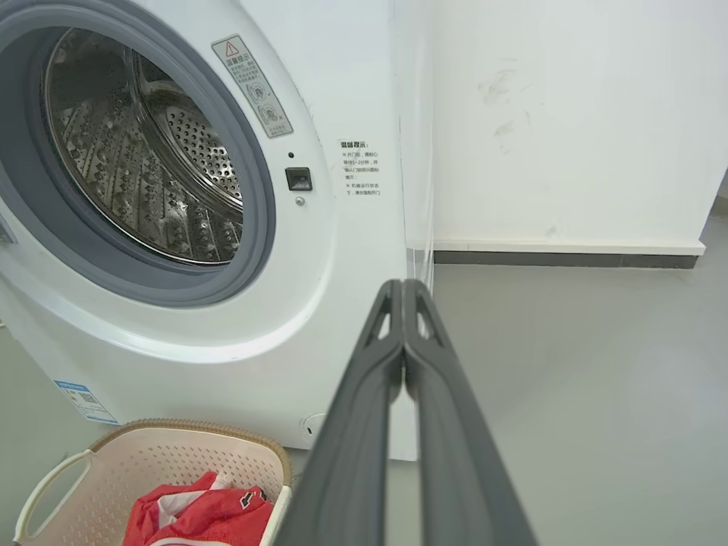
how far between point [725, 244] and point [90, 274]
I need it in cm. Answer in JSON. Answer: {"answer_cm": 146.2}
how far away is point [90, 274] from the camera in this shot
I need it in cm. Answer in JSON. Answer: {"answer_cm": 50.5}
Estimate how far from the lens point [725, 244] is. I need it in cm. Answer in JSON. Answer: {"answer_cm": 96.4}
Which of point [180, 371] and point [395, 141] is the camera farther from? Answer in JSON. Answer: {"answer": "point [180, 371]"}
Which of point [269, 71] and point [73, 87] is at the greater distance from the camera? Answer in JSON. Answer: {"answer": "point [73, 87]"}
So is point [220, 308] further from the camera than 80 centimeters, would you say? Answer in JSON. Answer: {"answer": false}
